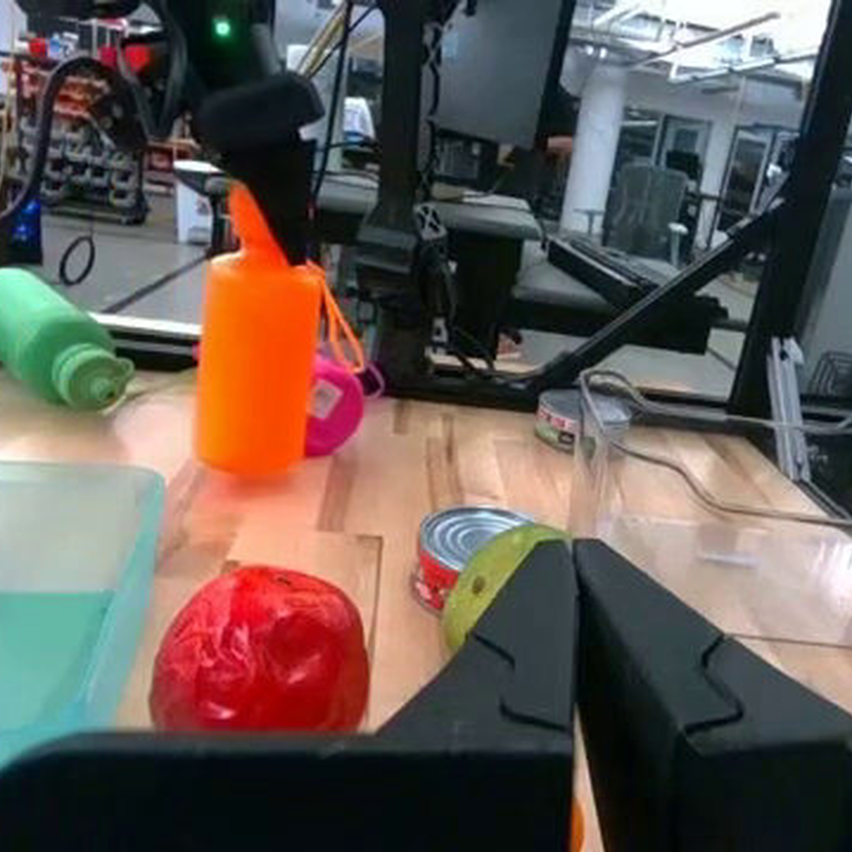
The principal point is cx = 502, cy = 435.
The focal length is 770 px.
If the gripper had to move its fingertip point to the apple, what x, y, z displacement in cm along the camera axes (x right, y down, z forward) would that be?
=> (-9.5, 5.6, 16.3)
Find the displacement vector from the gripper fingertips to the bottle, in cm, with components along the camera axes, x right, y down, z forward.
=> (-16.0, -8.3, 36.9)
